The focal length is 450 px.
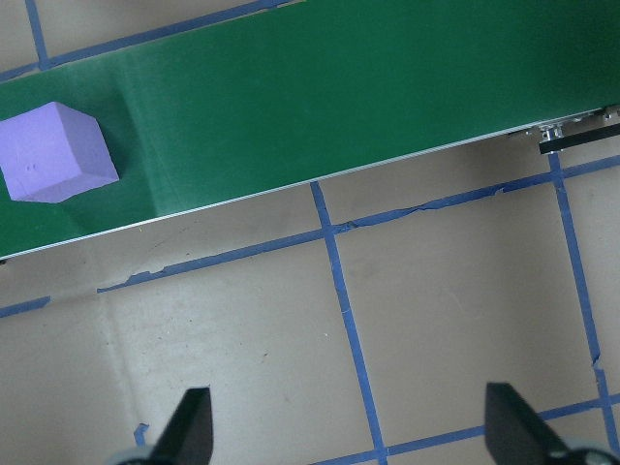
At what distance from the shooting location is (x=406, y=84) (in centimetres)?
38.3

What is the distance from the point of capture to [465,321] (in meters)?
0.469

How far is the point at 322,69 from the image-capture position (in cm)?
38.5

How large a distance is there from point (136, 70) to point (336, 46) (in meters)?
0.176

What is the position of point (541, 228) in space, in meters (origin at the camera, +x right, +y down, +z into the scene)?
(0.235, -0.004, 0.463)

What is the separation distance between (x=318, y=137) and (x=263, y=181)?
0.061 metres

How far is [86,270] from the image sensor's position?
1.562 ft

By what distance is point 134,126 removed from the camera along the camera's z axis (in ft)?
1.288

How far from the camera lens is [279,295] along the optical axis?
1.551ft

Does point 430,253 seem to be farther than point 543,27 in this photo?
Yes

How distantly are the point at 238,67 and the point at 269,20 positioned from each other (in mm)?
48

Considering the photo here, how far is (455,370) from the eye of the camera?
18.60 inches

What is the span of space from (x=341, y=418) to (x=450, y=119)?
32.2cm

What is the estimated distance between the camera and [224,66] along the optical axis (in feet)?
1.273

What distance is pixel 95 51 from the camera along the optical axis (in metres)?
0.464

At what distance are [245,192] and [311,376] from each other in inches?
8.45

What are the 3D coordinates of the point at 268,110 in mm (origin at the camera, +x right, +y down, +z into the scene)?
(-39, -105, 388)

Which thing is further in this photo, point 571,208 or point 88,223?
point 571,208

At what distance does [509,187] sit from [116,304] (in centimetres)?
42.9

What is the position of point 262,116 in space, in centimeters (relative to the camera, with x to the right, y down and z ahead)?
(-4.5, -10.0, 38.8)
